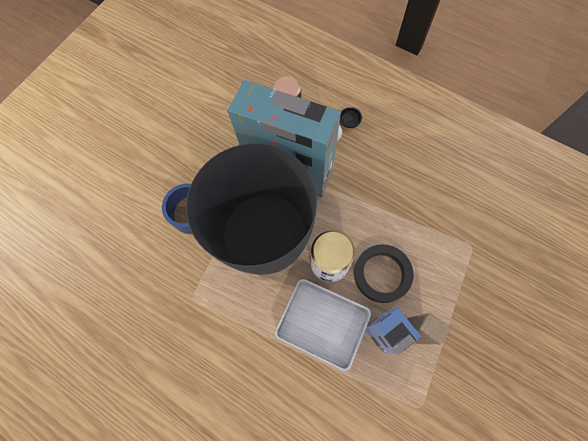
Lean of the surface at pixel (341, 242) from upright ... 90°
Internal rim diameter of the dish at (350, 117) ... 44 millimetres
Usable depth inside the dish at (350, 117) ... 10 millimetres
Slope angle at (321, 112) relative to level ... 0°
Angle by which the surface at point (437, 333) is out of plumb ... 90°
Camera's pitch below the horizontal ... 72°
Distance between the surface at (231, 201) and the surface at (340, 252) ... 253 millimetres
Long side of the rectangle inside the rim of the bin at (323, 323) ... 134 millimetres
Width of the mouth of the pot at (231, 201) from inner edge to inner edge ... 202 millimetres
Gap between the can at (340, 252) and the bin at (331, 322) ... 18 millimetres
